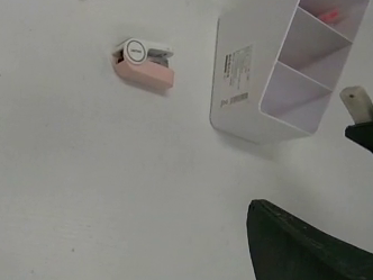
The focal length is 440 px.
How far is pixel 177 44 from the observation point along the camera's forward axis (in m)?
0.487

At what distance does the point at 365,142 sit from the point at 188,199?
0.176 meters

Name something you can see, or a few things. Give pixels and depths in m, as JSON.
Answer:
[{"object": "box", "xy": [239, 82], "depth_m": 0.473}]

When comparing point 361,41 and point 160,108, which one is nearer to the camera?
point 160,108

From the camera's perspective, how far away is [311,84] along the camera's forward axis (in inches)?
18.96

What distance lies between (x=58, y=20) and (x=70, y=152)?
12.3 cm

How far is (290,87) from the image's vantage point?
492 mm

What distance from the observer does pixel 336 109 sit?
66.2 centimetres

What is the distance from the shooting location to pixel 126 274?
392 millimetres

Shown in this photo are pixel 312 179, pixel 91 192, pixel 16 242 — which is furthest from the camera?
pixel 312 179

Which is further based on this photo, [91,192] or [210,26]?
[210,26]

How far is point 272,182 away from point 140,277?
21.5 centimetres

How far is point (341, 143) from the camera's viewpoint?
652mm

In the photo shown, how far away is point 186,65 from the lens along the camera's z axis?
49.0 cm

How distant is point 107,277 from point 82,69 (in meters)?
0.191

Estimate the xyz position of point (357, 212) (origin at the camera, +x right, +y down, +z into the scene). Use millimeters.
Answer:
(238, 102, 646)

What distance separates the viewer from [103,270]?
0.378 metres

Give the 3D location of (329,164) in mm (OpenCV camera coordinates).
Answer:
(192, 34, 624)
